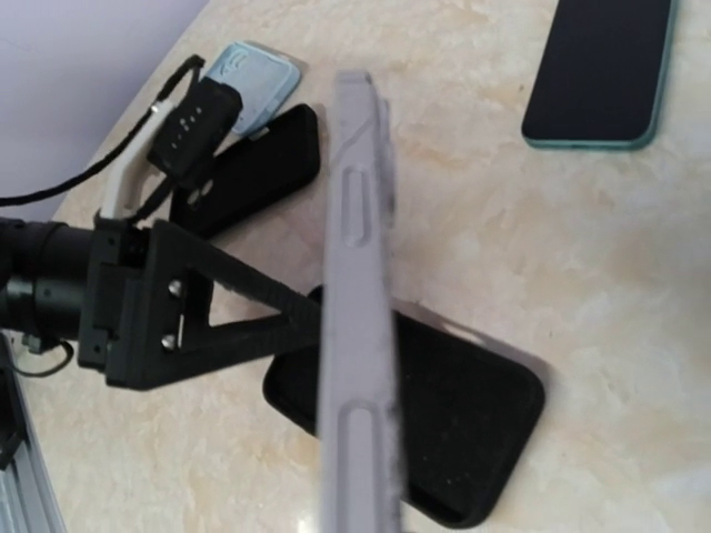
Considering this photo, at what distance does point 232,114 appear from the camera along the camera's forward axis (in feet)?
0.905

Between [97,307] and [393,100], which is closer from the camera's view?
[97,307]

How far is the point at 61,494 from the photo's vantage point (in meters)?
0.409

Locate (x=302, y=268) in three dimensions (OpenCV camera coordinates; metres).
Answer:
(-0.030, 0.001, 0.355)

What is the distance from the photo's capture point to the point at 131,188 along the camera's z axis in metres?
0.261

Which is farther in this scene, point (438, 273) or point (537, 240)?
point (438, 273)

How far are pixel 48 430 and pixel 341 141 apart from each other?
0.485m

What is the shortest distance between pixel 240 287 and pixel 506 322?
4.81 inches

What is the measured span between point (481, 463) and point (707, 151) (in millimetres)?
174

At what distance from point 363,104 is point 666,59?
9.22 inches

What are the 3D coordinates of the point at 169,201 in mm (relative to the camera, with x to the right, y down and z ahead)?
(-163, -59, 497)

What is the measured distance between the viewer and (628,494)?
19.4cm

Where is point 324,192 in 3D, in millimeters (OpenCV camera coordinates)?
(-17, -49, 375)

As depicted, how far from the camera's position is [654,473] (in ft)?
0.629

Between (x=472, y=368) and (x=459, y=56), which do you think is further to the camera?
(x=459, y=56)

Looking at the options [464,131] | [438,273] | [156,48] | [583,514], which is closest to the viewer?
[583,514]

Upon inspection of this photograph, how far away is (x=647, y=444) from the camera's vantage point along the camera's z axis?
0.198 m

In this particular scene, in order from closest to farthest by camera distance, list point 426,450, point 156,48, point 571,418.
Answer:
point 571,418 → point 426,450 → point 156,48

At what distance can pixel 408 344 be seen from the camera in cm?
27.8

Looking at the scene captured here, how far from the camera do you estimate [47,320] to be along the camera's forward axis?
0.241 metres

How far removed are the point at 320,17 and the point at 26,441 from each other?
481 mm

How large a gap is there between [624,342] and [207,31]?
595 millimetres

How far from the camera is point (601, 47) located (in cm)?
28.0
